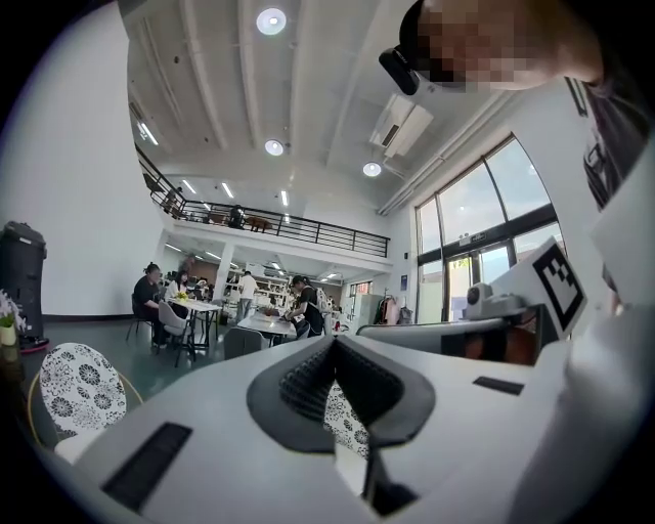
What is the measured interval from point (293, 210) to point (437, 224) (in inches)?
246.92

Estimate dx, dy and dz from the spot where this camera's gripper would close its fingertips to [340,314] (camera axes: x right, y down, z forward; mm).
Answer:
(544, 2606, 7268)

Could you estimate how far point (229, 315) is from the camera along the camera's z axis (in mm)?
3981

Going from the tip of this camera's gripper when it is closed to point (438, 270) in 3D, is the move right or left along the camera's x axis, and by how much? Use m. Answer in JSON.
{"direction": "right", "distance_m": 2.763}

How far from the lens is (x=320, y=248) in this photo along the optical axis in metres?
4.67

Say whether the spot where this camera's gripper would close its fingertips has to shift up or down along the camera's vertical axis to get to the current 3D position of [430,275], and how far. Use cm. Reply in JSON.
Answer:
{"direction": "down", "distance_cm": 34.4}

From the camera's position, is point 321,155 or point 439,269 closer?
point 439,269

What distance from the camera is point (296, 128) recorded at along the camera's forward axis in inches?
153.20

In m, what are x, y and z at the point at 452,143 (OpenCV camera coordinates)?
(2.733, -2.596, 2.359)

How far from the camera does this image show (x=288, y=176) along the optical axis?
16.941ft

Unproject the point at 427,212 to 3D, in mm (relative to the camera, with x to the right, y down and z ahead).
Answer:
(2982, -1481, 4126)

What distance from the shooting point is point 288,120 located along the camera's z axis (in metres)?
3.71

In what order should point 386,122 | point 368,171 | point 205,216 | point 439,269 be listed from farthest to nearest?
point 205,216, point 368,171, point 439,269, point 386,122

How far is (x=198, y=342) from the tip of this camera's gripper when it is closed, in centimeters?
340.1

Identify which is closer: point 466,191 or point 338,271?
point 466,191

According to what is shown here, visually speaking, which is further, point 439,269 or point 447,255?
point 439,269

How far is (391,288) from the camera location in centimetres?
488.5

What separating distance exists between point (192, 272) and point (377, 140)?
10.14 meters

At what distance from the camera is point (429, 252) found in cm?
379.1

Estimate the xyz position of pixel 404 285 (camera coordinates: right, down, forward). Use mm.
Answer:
(2228, 710, 4260)

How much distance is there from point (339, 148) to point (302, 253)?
3.65 metres

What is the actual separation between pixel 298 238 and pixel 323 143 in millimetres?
3365

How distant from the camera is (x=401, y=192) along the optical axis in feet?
14.59

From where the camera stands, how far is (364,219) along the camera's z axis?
5550 mm

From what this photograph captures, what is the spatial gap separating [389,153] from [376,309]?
15.992 feet

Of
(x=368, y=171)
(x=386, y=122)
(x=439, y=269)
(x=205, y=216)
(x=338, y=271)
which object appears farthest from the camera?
(x=338, y=271)

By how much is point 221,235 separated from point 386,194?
6105 mm
